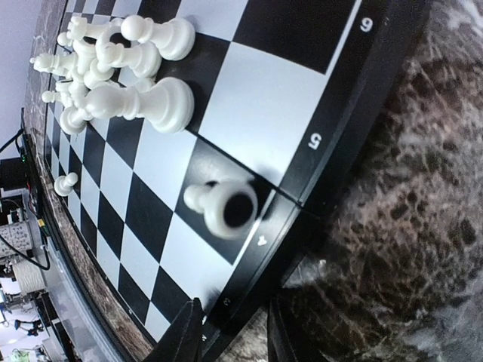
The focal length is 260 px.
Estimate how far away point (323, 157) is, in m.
0.07
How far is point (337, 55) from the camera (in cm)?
6.4
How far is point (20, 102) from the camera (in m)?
0.47
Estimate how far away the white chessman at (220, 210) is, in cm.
8.5
